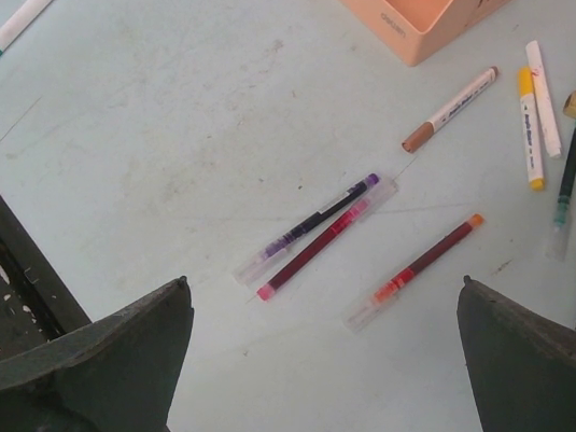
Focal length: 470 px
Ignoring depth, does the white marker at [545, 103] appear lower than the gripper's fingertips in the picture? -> no
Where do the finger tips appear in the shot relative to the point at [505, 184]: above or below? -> below
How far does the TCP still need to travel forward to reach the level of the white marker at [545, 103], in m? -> 0.272 m
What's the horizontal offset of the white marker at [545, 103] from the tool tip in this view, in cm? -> 19.7 cm to the right
